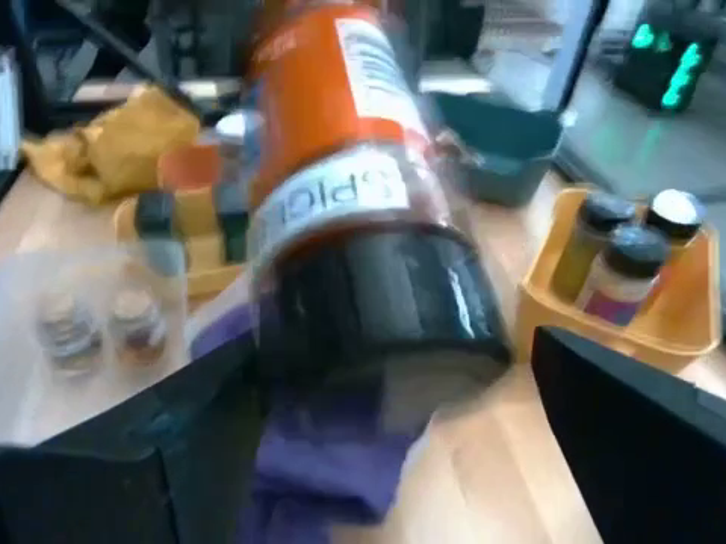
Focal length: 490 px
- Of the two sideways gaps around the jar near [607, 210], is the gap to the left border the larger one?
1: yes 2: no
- 1
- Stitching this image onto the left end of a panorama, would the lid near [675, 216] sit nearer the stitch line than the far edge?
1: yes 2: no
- 1
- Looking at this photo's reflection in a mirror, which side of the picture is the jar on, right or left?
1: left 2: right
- 1
